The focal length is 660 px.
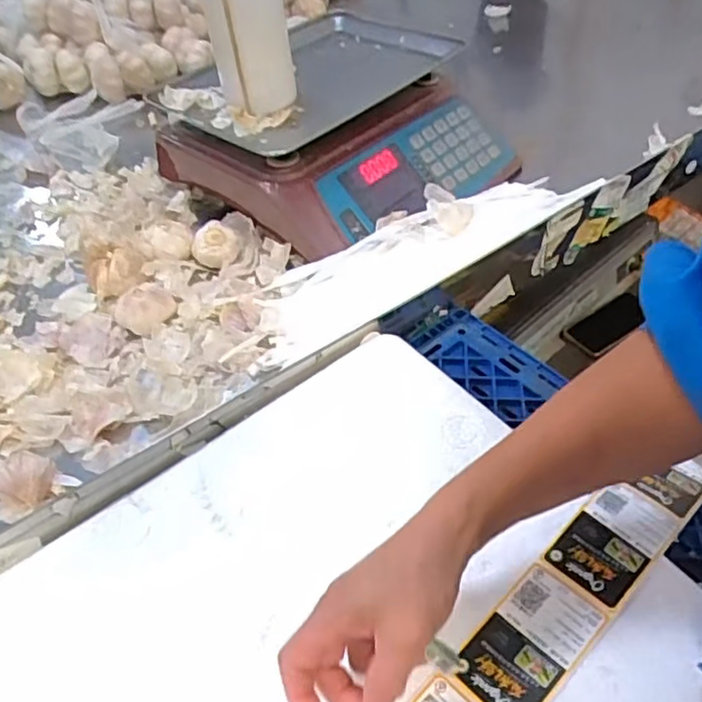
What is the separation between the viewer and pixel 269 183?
0.69 m

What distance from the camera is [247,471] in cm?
52.1

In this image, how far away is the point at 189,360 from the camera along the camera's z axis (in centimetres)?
61.8

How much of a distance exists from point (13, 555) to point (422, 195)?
1.673 feet

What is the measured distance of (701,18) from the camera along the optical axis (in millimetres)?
1195

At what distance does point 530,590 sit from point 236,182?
51.2cm

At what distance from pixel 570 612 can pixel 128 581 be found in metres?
0.32

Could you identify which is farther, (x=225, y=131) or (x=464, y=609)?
(x=225, y=131)

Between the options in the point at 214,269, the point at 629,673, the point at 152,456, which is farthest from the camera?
the point at 214,269

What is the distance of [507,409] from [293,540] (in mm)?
228

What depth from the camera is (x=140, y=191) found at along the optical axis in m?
0.82

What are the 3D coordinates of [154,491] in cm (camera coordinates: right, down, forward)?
(-15.3, 11.0, 51.2)

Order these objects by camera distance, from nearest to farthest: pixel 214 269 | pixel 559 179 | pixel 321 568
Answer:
pixel 321 568, pixel 214 269, pixel 559 179

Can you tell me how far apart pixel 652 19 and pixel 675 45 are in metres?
0.06

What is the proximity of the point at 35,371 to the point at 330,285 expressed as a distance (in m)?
0.28

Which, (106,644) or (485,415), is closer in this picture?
(106,644)

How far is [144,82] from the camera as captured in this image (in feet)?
3.26

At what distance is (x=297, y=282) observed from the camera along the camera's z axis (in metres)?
0.68

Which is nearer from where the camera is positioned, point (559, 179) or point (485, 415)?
point (485, 415)

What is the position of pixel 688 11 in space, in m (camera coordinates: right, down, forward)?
(0.612, -0.615, 1.205)

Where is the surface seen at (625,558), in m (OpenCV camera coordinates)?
(0.190, 0.144, 0.439)

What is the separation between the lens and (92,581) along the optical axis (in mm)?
484

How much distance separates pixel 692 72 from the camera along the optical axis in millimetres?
1236
